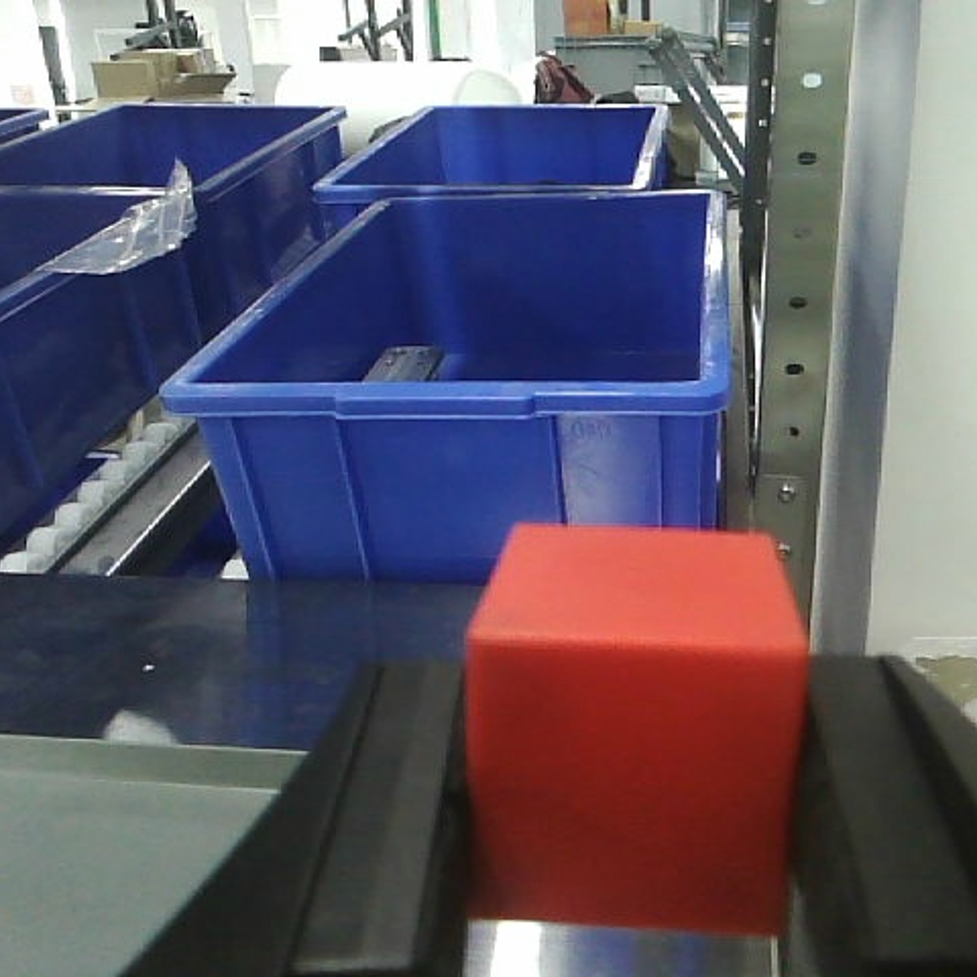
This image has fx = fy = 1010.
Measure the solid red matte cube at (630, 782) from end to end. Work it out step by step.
Real span ≈ 4.2 cm
Opposite edges: (622, 924), (645, 529)
Span in the image = √((645 - 622)² + (924 - 529)²) = 396 px
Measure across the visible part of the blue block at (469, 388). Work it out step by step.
Real span ≈ 33.5 cm
Opposite edges: (163, 393), (727, 384)
Span in the image = √((727 - 163)² + (393 - 384)²) = 564 px
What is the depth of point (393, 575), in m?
0.66
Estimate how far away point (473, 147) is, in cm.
138.6
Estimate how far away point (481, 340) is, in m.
1.03
